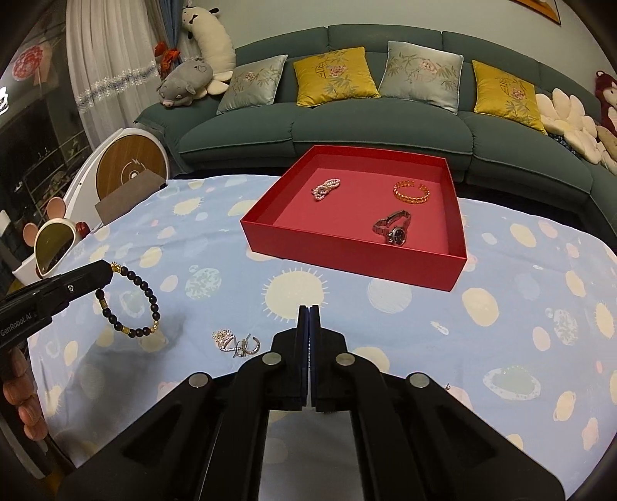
1. At what distance from the camera does the tray at (347, 256) appear?
233 millimetres
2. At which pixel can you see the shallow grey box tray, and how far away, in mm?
This photo doesn't show any shallow grey box tray.
